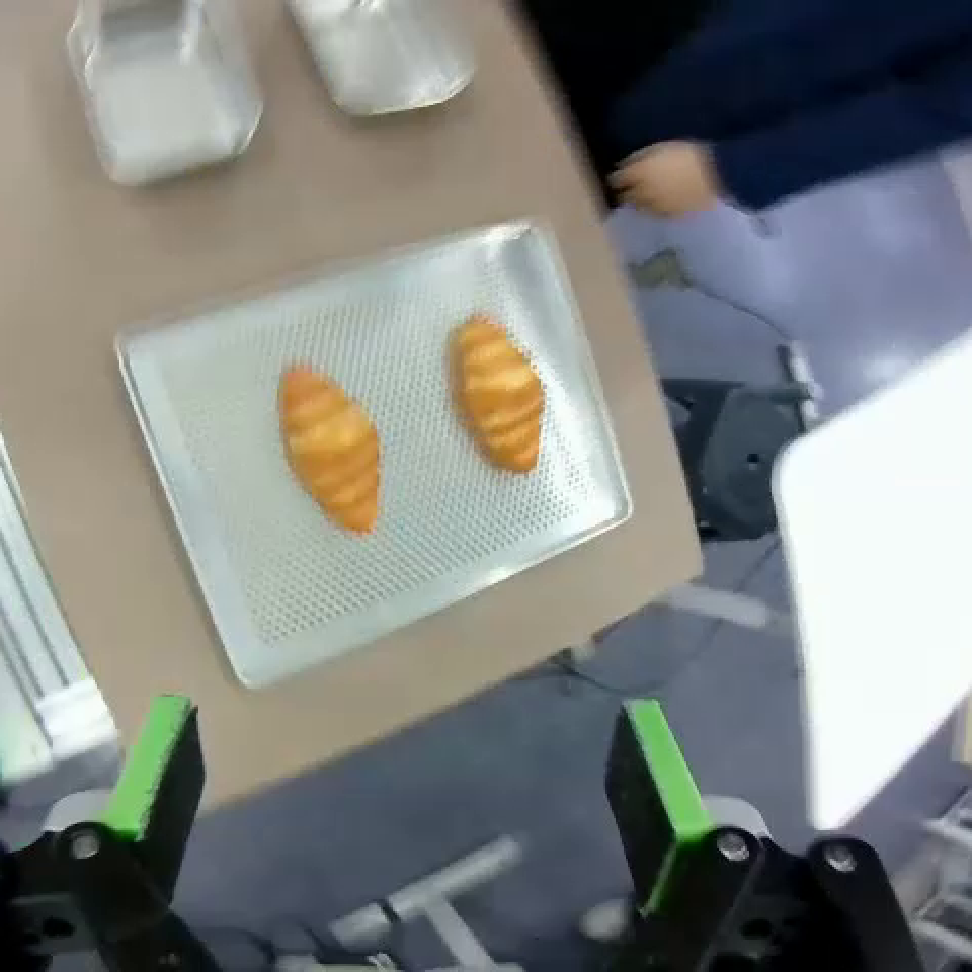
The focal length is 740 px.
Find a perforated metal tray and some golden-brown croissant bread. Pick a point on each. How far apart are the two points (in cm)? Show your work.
Perforated metal tray: pixel (298, 592), depth ~ 60.7 cm
Golden-brown croissant bread: pixel (331, 436), depth ~ 56.3 cm
Offset across the image ~ 13.0 cm
Depth offset = 60.7 - 56.3 = 4.4 cm
Straight-line distance = sqrt(offset across the image**2 + depth offset**2) = sqrt(13.0**2 + 4.4**2) = 13.7 cm
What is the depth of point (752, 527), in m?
1.375
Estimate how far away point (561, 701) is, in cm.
172.5
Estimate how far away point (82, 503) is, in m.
0.545
